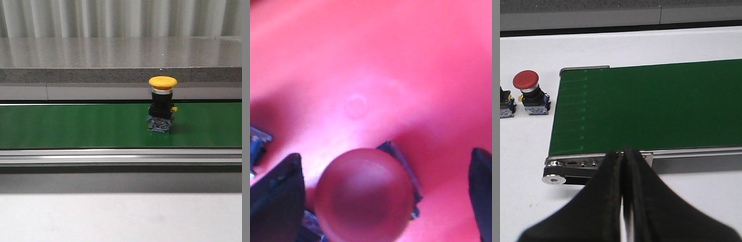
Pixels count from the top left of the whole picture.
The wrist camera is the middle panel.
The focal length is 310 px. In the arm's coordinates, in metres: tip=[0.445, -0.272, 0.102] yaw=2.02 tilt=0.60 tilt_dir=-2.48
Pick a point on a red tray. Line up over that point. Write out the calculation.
Red tray: at (450, 40)
Spot straight below the gripper: (393, 175)
Error right in the image ≈ 0.029 m
Error up in the image ≈ 0.079 m
Image right, in the arm's axes = (cos(yaw), sin(yaw)) = (cos(2.02), sin(2.02)) = (-0.434, 0.901)
Image up, in the arm's axes = (-sin(yaw), cos(yaw)) = (-0.901, -0.434)
Move = error right · image right + error up · image up = 0.029 · (-0.434, 0.901) + 0.079 · (-0.901, -0.434) = (-0.084, -0.008) m
New position = tip + move = (0.445, -0.272) + (-0.084, -0.008) = (0.361, -0.280) m
Length of the move = √((-0.084)² + (-0.008)²) = 0.084 m
Lined up to begin with (within 0.02 m)? 0.084 ≥ 0.02, so no
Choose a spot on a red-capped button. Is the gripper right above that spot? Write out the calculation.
Red-capped button: at (364, 197)
Spot straight below the gripper: (393, 175)
Error right in the image ≈ -0.011 m
Error up in the image ≈ -0.007 m
Image right, in the arm's axes = (cos(yaw), sin(yaw)) = (cos(2.02), sin(2.02)) = (-0.434, 0.901)
Image up, in the arm's axes = (-sin(yaw), cos(yaw)) = (-0.901, -0.434)
Move = error right · image right + error up · image up = -0.011 · (-0.434, 0.901) + (-0.007) · (-0.901, -0.434) = (0.011, -0.007) m
New position = tip + move = (0.445, -0.272) + (0.011, -0.007) = (0.456, -0.279) m
Length of the move = √(0.011² + (-0.007)²) = 0.013 m
Lined up (within 0.02 m)? 0.013 < 0.02, so yes
